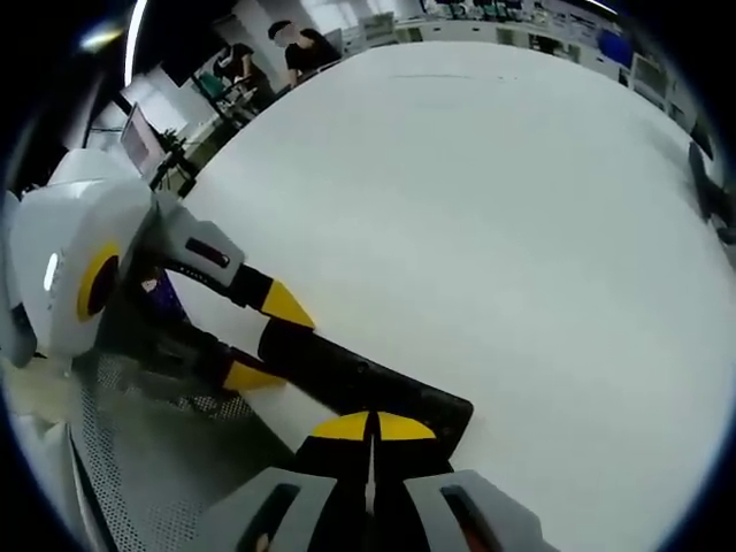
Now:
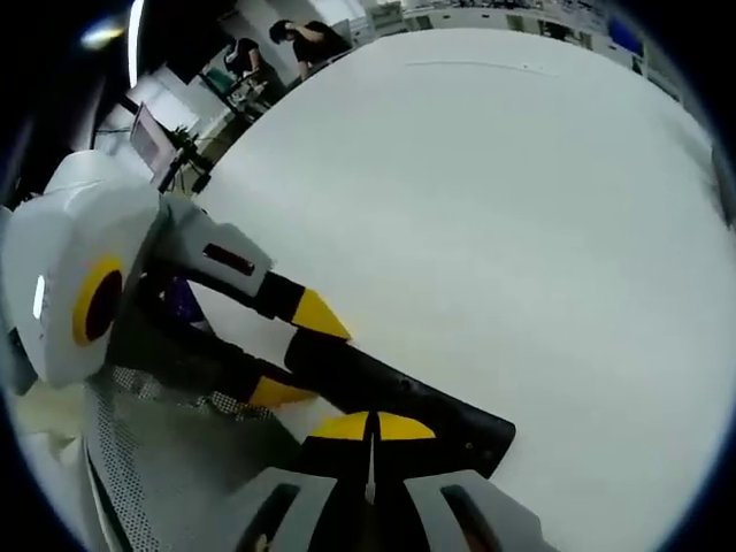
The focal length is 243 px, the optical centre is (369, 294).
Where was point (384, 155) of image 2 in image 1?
[358, 161]
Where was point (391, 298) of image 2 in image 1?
[355, 288]
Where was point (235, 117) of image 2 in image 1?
[222, 123]
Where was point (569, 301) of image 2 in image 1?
[527, 288]
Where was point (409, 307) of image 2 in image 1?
[371, 295]
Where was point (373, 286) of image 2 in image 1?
[339, 278]
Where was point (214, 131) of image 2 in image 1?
[202, 136]
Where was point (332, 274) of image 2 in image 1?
[303, 267]
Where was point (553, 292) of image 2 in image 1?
[510, 280]
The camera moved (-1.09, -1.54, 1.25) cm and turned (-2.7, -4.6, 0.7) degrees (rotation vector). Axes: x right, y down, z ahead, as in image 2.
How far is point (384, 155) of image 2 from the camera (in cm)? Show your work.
In image 1: (358, 161)
Lens distortion: too large to triangulate
Depth by eye ≈ 21.9 cm
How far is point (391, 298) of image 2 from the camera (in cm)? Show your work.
In image 1: (355, 288)
Lens distortion: small
Without the rotation = (355, 288) rotated by (2.7, 4.6, -0.7) degrees = (374, 277)
Disparity in y = 277 - 298 = -21 px
Pixels from centre = 277 - 294 = -17 px
Depth = (focal length * move down - pixels from centre * move ahead) / disparity = (243 * (-1.54) - (-17) * 1.25) / (-21) = (-374.22 - (-21.25)) / (-21) = -352.97 / (-21) = 16.8 cm
